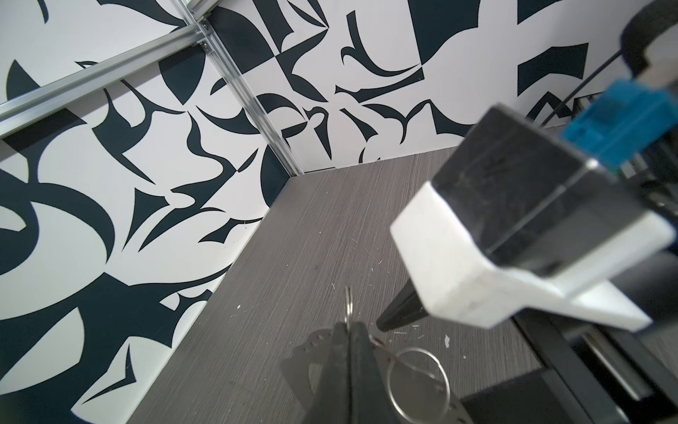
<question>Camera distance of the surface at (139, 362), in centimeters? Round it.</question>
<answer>approx. 44 cm</answer>
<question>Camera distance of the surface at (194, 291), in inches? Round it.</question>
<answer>approx. 21 in</answer>
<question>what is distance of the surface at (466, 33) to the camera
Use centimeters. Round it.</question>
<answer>approx. 46 cm</answer>
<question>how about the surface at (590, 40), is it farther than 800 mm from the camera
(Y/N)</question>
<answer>N</answer>
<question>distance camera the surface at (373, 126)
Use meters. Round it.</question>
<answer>approx. 0.65 m</answer>
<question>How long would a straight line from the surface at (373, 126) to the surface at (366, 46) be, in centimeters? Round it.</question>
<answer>approx. 18 cm</answer>
